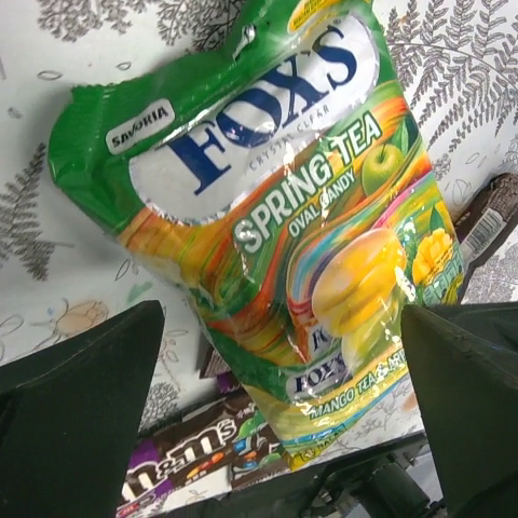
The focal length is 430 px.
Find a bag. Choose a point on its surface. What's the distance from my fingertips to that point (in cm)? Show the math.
Where the fingertips would meet: pixel (280, 314), depth: about 14.9 cm
Bag: pixel (260, 167), depth: about 12.6 cm
Forward = object depth - fingertip depth = 12.6 - 14.9 = -2.3 cm
Right of the fingertips: about -0.6 cm
Down from the fingertips: about -4.6 cm
Distance = sqrt(forward^2 + right^2 + down^2) = sqrt((-2.3)^2 + (-0.6)^2 + (-4.6)^2) = 5.2 cm
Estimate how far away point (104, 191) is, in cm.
12.3
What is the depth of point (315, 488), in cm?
41.8
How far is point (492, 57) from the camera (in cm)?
22.8
